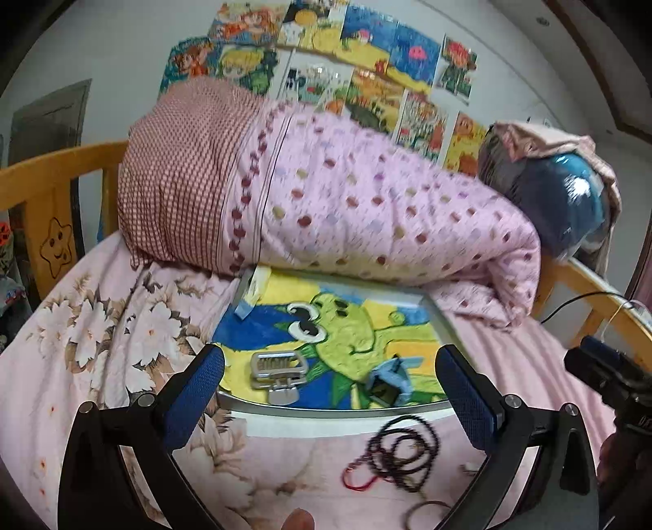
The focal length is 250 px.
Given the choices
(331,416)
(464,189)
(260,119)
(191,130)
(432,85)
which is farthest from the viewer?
(432,85)

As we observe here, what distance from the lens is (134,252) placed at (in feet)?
1.138

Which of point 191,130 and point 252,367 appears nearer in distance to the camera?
point 252,367

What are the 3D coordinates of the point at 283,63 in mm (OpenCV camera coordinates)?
(-182, -862, 739)

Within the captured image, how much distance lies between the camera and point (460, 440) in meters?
0.233

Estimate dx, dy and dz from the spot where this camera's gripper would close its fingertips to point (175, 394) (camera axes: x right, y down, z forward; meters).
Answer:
(-0.051, 0.005, -0.065)

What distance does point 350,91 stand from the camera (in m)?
0.857

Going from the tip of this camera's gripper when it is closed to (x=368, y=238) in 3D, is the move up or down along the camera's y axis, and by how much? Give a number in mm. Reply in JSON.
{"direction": "up", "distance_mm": 90}

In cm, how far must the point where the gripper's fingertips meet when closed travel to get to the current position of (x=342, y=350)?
22.4

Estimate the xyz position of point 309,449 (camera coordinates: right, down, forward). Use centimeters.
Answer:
(-1.8, 17.3, 20.4)

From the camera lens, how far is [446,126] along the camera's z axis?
100.6cm

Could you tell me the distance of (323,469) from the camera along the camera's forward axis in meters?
0.186

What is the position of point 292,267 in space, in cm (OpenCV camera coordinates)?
(-5.6, -1.2, 40.2)

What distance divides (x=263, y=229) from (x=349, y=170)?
17.4 cm

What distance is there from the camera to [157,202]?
0.313 m

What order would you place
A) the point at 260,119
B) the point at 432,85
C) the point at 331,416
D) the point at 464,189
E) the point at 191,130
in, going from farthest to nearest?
the point at 432,85 > the point at 464,189 > the point at 260,119 > the point at 191,130 > the point at 331,416

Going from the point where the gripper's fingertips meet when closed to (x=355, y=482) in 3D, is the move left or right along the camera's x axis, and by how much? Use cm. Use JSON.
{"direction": "right", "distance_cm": 2.8}

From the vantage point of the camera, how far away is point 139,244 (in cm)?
32.9

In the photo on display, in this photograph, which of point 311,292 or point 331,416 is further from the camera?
point 311,292

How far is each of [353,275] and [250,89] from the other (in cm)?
89.8

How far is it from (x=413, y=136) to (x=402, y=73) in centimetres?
33.0

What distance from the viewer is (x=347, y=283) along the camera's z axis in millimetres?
448

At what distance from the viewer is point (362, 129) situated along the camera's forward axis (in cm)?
48.7

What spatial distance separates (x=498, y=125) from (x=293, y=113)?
682 mm

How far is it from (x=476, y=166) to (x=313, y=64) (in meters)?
1.016

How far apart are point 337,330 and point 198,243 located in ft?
0.842
